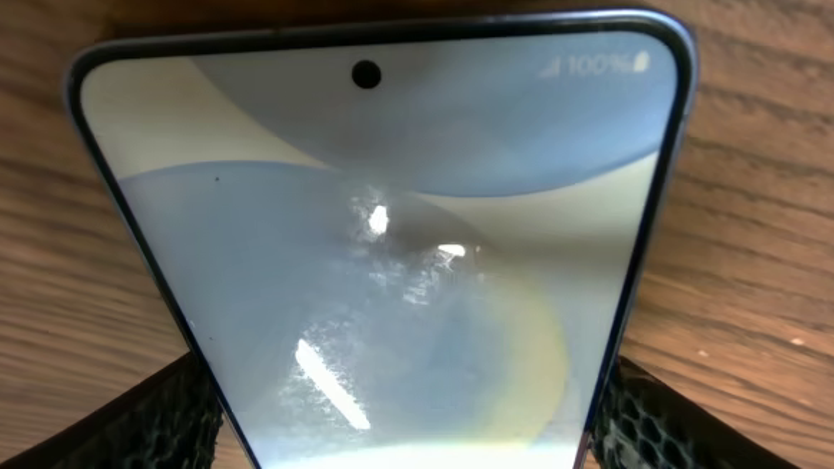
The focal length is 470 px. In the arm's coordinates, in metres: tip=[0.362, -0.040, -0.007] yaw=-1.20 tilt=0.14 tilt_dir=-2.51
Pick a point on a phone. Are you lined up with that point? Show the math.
Phone: pixel (384, 178)
Spot straight below the gripper: (411, 376)
Offset right in the picture ≈ -0.003 m
Offset up in the picture ≈ 0.050 m
Picture right, in the arm's axes = (cos(yaw), sin(yaw)) = (cos(-1.20), sin(-1.20)) = (0.362, -0.932)
Picture up, in the arm's axes = (-sin(yaw), cos(yaw)) = (0.932, 0.362)
Move = offset right · picture right + offset up · picture up = -0.003 · (0.362, -0.932) + 0.050 · (0.932, 0.362) = (0.046, 0.021) m
Target = tip + move = (0.362, -0.040) + (0.046, 0.021) = (0.408, -0.019) m
Length of the move = √(0.046² + 0.021²) = 0.051 m
Lined up (within 0.02 m)? 0.051 ≥ 0.02, so no
